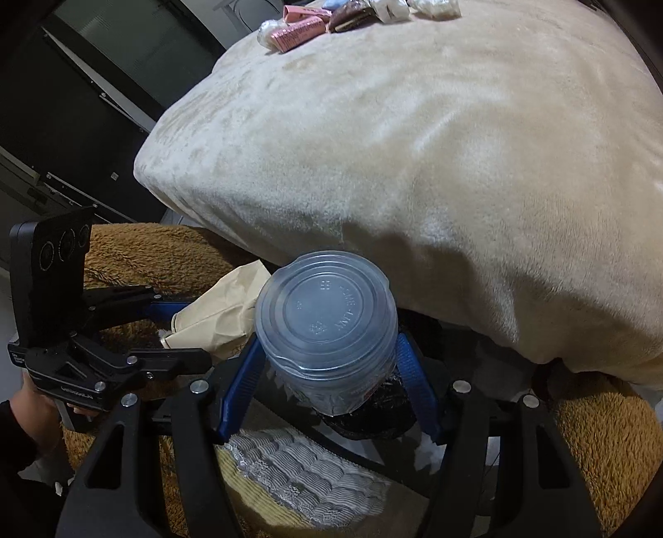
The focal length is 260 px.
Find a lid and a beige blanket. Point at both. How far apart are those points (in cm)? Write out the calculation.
Lid: at (325, 311), depth ≈ 9.7 cm
Beige blanket: at (487, 154), depth ≈ 9.0 cm
Gap across the image ≈ 10.1 cm
Depth gap = 9.7 − 9.0 = 0.7 cm
Total distance = √(gap across the image² + depth gap²) = √(10.1² + 0.7²) = 10.1 cm
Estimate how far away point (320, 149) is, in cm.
13.4
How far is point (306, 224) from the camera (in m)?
0.159
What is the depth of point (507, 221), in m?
0.087
